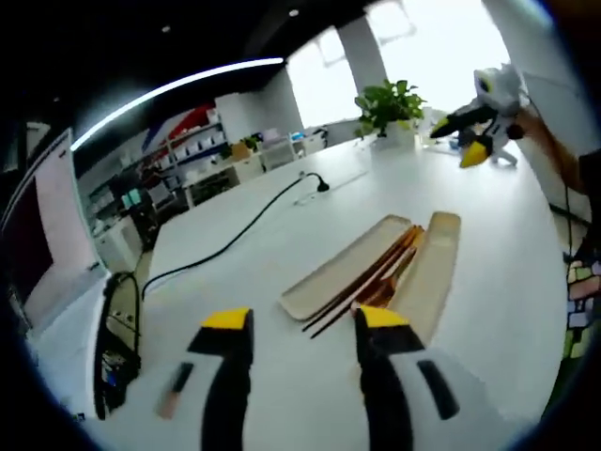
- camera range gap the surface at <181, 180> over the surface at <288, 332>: 3610 mm
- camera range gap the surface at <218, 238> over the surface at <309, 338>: 281 mm
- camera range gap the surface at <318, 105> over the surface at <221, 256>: 2953 mm
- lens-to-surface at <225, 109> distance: 4039 mm
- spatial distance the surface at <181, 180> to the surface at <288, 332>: 4723 mm
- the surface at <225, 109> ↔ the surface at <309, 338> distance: 5259 mm
